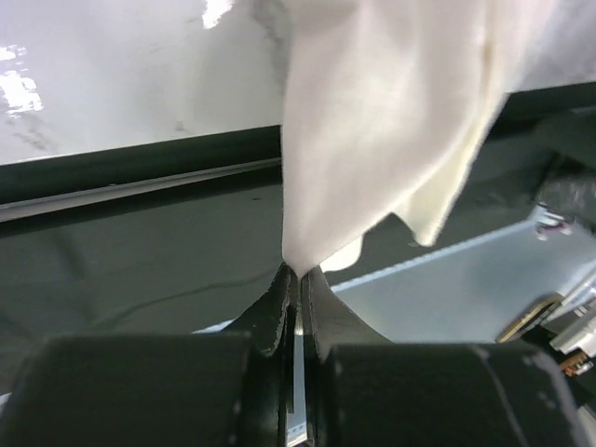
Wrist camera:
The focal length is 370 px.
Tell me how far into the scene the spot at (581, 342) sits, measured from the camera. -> 113.9cm
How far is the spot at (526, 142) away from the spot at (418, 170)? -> 15.2cm
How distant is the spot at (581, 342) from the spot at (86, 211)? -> 143.1cm
